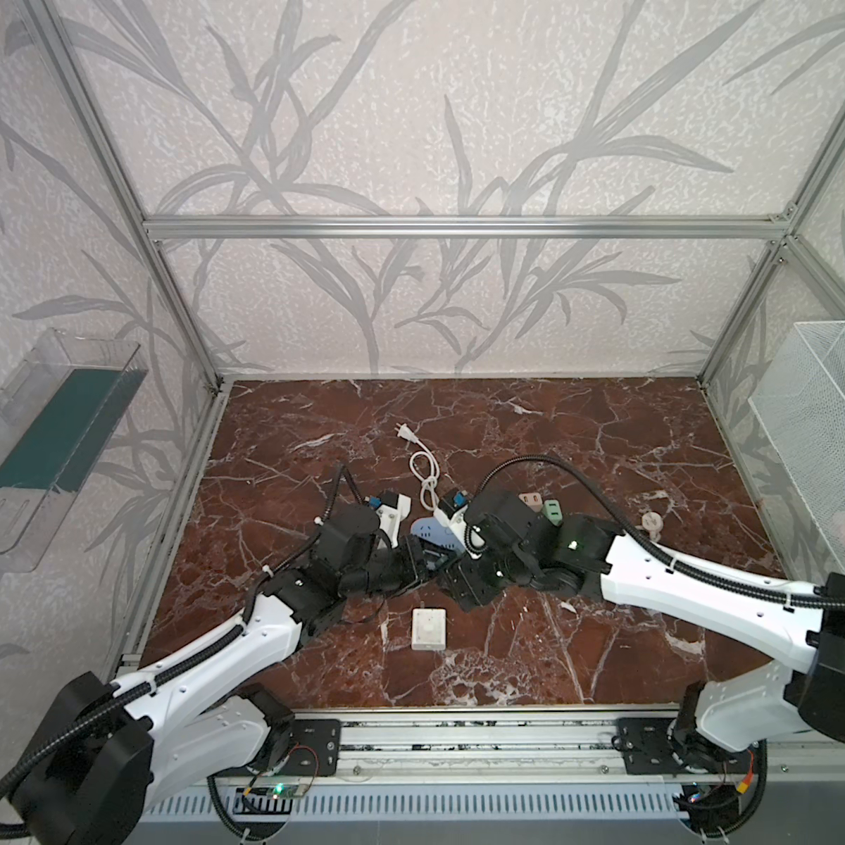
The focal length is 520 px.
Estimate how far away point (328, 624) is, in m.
0.62
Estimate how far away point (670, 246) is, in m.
1.03
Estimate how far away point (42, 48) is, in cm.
73.5
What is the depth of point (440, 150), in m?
0.89
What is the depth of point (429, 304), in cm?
113.3
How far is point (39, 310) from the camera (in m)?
0.74
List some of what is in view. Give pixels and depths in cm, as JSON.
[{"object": "white plug adapter", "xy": [429, 624], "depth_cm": 83.9}, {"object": "aluminium frame", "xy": [155, 230], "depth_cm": 95.5}, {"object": "white power strip cable", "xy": [424, 465], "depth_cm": 107.8}, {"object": "aluminium base rail", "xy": [375, 749], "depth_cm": 76.6}]
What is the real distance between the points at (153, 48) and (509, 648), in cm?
107.2
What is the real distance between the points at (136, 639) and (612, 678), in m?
0.79
